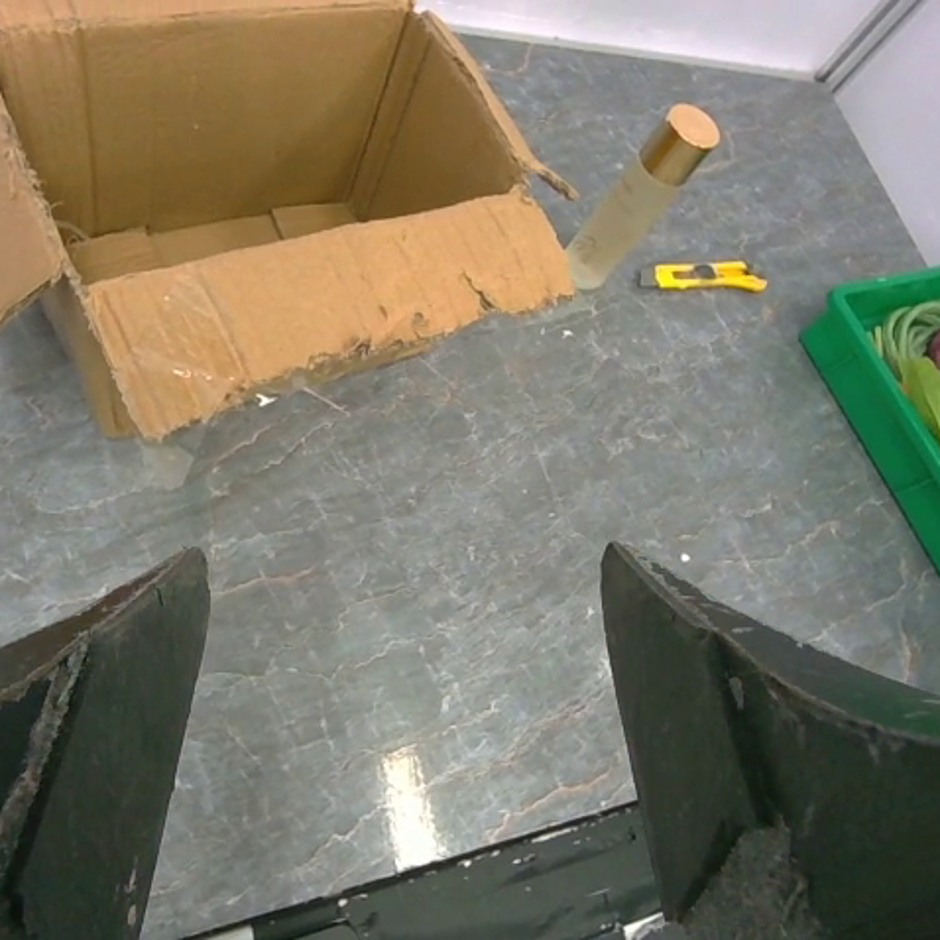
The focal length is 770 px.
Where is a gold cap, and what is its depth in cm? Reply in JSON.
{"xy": [685, 138], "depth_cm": 52.4}
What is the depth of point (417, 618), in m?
0.499
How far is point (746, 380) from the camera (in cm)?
68.2
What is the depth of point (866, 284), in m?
0.694
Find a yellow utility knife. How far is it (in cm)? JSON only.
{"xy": [685, 276], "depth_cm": 70.2}
